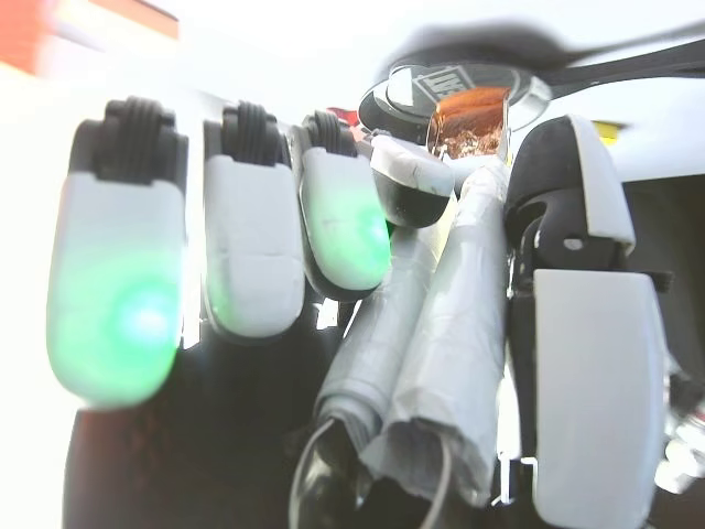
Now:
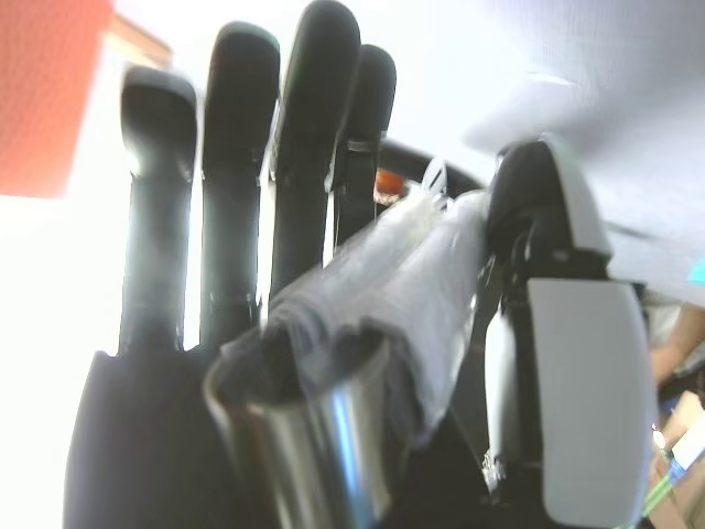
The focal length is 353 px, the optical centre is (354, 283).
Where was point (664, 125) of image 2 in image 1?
out of view
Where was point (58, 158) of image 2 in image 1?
[12, 16]
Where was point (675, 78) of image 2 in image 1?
out of view
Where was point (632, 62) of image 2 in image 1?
out of view
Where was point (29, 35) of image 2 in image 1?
out of view
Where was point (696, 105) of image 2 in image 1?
out of view
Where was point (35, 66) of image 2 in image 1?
out of view
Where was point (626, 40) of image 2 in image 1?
out of view
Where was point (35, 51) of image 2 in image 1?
out of view
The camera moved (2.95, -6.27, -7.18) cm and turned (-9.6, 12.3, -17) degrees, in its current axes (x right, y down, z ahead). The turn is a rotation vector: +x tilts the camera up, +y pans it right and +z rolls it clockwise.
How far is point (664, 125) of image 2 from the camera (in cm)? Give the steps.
In image 1: out of view, so can't triangulate
Depth ≈ 13.1 cm
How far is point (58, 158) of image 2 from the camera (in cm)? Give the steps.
In image 1: (12, 16)
Lens distortion: too large to triangulate
Depth ≈ 12.3 cm
